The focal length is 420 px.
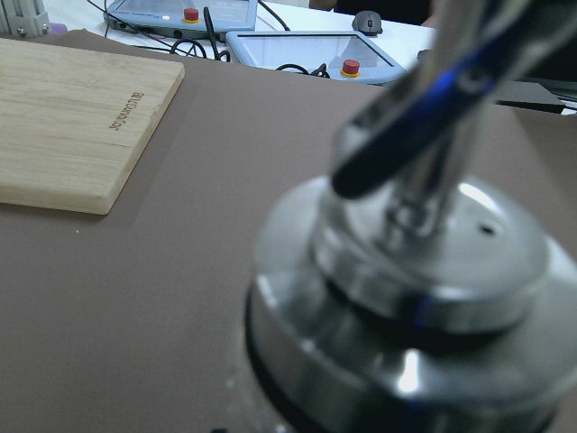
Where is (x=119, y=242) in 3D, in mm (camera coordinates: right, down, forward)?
(-112, 18, 276)

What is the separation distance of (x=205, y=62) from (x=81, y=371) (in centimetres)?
39.7

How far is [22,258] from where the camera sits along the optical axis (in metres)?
0.256

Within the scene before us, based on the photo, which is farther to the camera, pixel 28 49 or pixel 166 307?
pixel 28 49

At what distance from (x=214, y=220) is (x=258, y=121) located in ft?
0.502

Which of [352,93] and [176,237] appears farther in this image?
[352,93]

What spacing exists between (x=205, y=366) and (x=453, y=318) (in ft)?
0.493

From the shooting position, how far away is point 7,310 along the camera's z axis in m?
0.228

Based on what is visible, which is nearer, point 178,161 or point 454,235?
point 454,235

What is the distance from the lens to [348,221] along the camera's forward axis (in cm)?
12.6

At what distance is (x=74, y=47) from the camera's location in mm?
472

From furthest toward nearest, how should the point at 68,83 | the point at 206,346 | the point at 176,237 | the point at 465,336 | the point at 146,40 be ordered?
the point at 146,40 > the point at 68,83 > the point at 176,237 > the point at 206,346 > the point at 465,336

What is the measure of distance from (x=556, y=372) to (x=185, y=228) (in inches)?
9.20

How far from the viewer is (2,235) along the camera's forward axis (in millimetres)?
267

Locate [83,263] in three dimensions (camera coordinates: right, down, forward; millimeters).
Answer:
(-128, 30, 259)

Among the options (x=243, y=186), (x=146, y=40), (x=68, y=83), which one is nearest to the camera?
(x=243, y=186)

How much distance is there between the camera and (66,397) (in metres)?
0.198

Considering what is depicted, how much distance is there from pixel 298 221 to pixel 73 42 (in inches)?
18.00

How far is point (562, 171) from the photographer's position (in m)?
0.421

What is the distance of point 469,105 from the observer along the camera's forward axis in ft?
0.314

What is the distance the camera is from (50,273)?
0.250 metres

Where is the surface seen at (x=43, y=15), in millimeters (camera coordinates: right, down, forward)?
(-289, -235, 488)

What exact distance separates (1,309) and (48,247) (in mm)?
48
